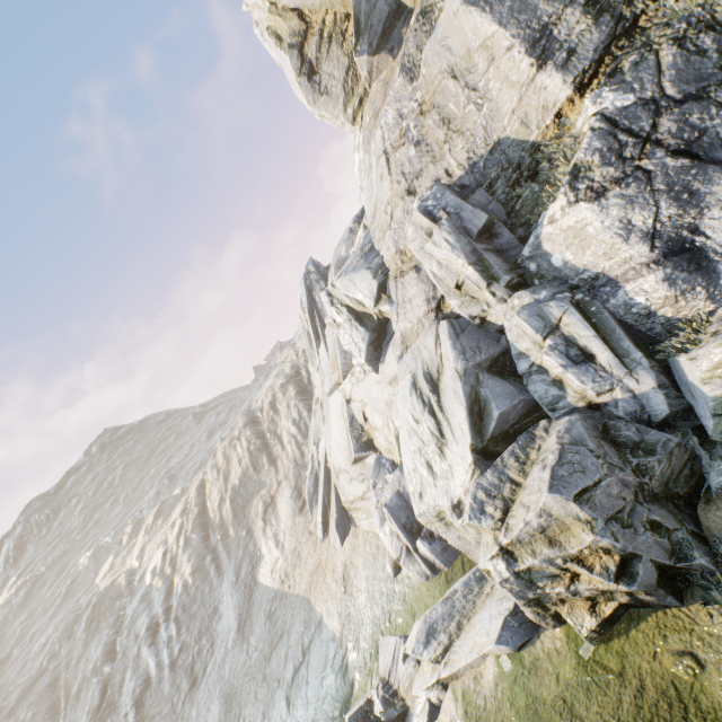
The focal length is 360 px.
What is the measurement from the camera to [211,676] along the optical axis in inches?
837

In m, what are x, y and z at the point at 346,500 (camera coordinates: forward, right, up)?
(19.31, -0.75, -7.45)

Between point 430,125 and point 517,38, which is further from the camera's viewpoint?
point 430,125

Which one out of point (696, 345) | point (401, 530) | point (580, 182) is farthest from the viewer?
point (401, 530)

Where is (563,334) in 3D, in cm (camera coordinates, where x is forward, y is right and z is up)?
(768, 431, 56)

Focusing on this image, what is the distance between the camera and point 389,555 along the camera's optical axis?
14.1m

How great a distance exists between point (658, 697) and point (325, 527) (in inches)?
711

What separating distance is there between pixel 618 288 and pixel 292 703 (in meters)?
19.2

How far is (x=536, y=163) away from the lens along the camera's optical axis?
349 inches

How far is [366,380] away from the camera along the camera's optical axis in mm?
16891

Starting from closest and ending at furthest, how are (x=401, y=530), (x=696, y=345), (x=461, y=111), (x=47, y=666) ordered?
(x=696, y=345), (x=461, y=111), (x=401, y=530), (x=47, y=666)

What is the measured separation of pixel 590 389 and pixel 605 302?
73.2 inches

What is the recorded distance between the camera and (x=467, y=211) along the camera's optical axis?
30.7 ft

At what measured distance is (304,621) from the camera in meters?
17.9

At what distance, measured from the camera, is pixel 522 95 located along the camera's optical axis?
8547 mm

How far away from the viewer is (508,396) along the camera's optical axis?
864 cm

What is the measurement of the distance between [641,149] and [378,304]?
9.36m

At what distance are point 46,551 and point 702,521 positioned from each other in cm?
10135

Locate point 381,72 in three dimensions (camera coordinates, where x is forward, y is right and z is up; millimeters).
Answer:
(14719, 851, 11752)

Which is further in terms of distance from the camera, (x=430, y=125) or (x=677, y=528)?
(x=430, y=125)

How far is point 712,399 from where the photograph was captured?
544 centimetres

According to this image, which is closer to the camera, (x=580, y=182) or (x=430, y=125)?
(x=580, y=182)

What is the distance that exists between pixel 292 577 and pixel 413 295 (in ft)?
59.9
